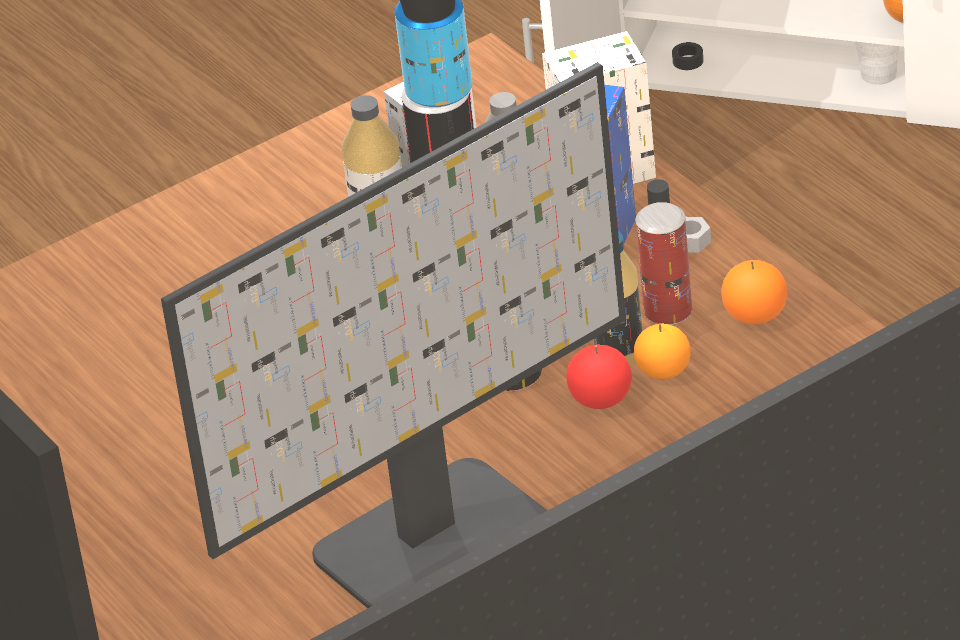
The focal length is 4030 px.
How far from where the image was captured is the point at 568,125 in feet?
12.945

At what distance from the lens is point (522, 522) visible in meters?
4.124

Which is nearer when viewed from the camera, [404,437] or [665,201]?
[404,437]

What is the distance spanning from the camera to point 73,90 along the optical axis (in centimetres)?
633.9

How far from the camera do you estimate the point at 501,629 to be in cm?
385.4

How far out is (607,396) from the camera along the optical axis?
4.231 meters

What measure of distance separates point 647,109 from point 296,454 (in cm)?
78.5

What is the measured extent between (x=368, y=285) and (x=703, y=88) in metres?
2.358

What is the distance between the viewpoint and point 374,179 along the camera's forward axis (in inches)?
175.19

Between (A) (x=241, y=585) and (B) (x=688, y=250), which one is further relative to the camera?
(B) (x=688, y=250)

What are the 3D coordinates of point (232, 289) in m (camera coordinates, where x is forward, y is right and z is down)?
(3.758, -0.231, -0.028)

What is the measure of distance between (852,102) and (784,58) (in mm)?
159

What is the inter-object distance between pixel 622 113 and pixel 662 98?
1775mm

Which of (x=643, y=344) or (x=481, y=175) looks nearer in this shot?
(x=481, y=175)

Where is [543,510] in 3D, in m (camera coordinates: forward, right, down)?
(4.135, 0.065, 0.196)

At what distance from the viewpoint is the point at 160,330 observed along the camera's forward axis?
444.1cm

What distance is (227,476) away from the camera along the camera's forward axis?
387.1cm
